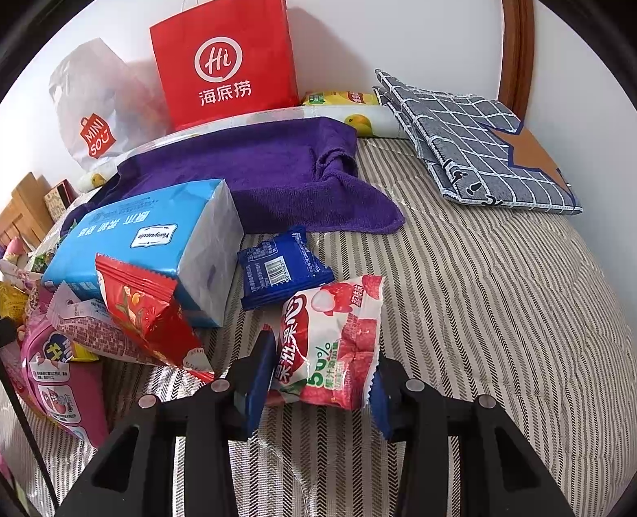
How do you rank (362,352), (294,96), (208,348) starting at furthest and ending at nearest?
(294,96) > (208,348) > (362,352)

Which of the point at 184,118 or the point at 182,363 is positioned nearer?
the point at 182,363

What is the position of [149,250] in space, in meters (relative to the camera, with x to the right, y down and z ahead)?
(-0.083, -0.005, 0.103)

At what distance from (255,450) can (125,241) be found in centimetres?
12.8

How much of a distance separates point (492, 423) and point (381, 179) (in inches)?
9.47

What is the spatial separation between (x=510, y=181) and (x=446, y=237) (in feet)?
0.424

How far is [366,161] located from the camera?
0.284 meters

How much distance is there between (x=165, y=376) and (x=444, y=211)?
25.1cm

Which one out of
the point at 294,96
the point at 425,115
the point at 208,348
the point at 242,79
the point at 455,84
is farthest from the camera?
the point at 455,84

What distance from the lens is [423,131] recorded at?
0.767 feet

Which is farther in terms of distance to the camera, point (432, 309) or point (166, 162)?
point (166, 162)

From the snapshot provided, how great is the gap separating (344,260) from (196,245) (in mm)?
96

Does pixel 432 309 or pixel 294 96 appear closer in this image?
pixel 432 309

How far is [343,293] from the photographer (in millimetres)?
111

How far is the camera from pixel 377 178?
252 mm

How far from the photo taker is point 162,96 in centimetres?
35.9

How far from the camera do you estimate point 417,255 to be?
16.9 centimetres

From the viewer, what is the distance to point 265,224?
0.188 meters

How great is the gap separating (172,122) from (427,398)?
1.696 ft

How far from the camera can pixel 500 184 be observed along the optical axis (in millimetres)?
198

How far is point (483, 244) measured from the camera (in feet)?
0.571

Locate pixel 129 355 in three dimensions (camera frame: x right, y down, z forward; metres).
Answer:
(-0.102, 0.050, 0.098)

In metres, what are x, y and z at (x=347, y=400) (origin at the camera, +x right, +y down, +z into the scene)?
(0.012, 0.055, 0.086)
